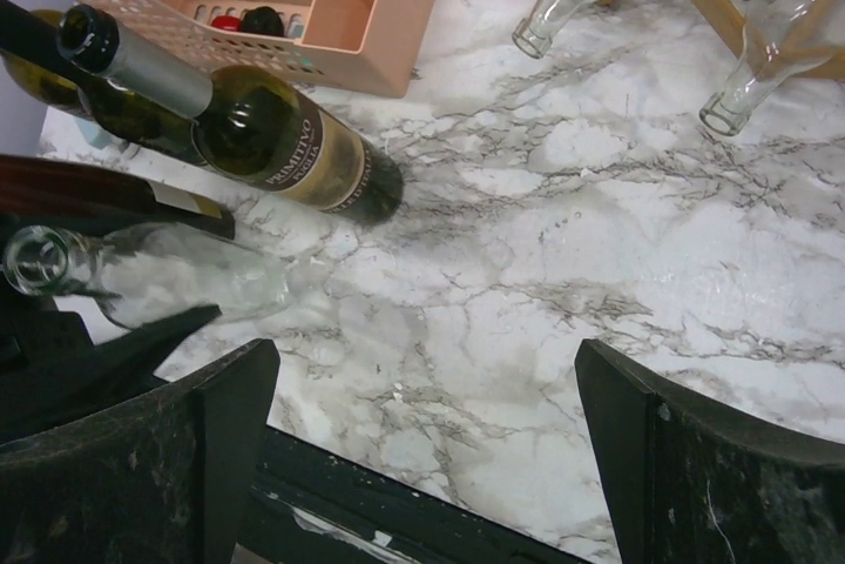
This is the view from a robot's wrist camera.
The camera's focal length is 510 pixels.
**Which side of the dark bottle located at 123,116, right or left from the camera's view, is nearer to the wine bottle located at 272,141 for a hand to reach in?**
right

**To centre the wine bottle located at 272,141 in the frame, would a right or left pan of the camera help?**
left

